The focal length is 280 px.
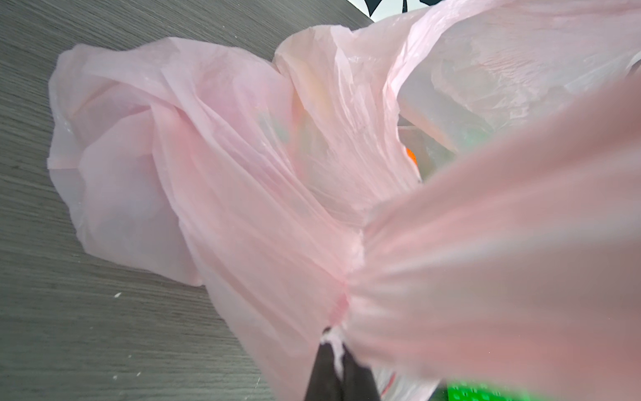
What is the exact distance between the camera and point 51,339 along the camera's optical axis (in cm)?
16.1

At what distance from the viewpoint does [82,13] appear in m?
0.23

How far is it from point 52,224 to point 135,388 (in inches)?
4.11

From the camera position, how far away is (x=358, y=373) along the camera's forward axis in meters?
0.07

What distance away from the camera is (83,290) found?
0.572ft

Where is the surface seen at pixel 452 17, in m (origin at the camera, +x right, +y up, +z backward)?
(0.077, 0.099, -0.153)

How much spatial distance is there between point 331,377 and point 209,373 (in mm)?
155

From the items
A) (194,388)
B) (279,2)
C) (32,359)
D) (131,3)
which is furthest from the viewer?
(279,2)

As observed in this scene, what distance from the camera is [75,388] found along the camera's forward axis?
0.16 metres

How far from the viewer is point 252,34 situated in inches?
12.82

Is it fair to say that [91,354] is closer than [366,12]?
Yes

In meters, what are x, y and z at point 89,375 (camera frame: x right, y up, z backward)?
(-0.127, -0.090, -0.164)

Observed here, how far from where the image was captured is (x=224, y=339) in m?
0.20

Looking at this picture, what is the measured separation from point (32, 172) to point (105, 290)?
82mm

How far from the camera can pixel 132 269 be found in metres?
0.19

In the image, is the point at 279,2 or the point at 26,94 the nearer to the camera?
the point at 26,94

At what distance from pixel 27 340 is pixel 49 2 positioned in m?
0.23

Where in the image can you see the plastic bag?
(258, 189)
